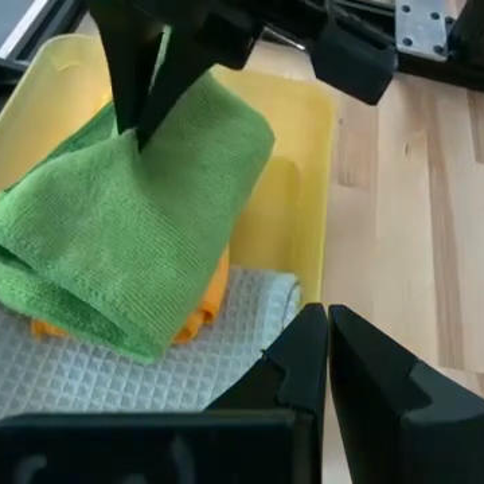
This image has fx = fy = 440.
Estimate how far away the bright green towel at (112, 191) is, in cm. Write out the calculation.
Actual size ≈ 9.1 cm
Endpoints: (46, 159), (225, 248)
Size in the image = √((225 - 46)² + (248 - 159)²) = 200 px
Depth = focal length · actual size / size in the image = 440 · 9.1 / 200 = 20.0 cm
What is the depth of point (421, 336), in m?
0.285
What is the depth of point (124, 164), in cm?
20.4
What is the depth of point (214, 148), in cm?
23.8
